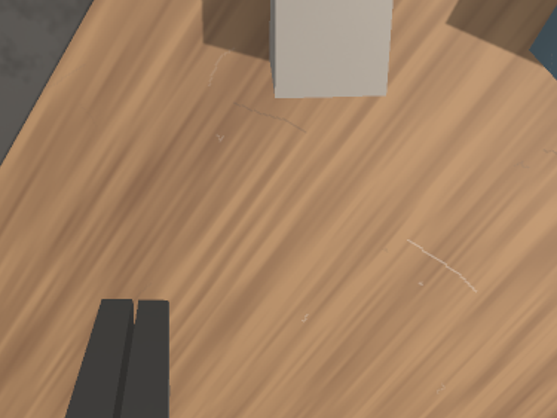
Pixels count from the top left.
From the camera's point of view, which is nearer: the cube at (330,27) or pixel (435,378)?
Going with the cube at (330,27).
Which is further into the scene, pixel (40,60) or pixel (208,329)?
Pixel (208,329) is further away.
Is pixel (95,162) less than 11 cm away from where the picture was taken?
no
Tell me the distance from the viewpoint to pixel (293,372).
Looks like 29.6 cm.
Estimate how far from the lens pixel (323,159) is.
26.0 cm from the camera.
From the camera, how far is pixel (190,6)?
Somewhere near 23.6 cm.
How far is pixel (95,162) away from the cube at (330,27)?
My estimate is 8.3 cm.
